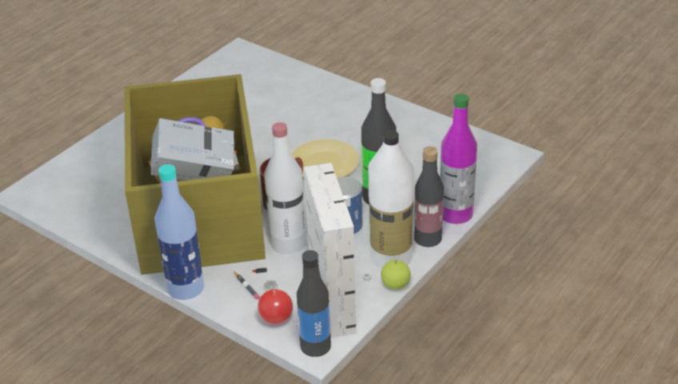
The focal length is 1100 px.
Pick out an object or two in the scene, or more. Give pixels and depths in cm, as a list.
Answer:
- bottle (428, 202): 224.0 cm

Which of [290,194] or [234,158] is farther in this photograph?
[234,158]

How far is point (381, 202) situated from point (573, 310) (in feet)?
3.726

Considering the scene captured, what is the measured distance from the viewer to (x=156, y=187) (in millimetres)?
2147

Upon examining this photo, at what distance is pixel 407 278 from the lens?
2194 mm

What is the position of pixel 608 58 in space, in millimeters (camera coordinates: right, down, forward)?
(1008, -498, 4116)

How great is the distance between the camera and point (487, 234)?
11.012ft

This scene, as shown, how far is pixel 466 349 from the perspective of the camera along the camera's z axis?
2987mm

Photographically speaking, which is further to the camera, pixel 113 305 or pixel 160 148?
pixel 113 305

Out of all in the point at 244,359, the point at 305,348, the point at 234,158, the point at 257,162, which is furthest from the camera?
the point at 244,359

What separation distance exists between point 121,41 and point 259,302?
244.1 centimetres

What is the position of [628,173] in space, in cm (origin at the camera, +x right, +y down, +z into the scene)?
(93.7, -6.1, 357.0)

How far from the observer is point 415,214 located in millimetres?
2286

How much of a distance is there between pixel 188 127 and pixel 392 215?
0.453 m

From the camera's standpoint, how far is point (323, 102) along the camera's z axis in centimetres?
275.8

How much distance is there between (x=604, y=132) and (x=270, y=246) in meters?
1.789

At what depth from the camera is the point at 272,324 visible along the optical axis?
213.5 cm

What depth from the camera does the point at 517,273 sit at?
3.216m
